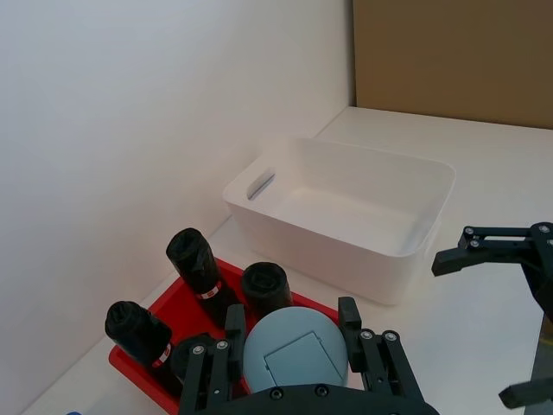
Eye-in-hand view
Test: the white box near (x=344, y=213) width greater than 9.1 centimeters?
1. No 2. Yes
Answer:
2.
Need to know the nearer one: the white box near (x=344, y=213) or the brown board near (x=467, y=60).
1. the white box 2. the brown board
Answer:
1.
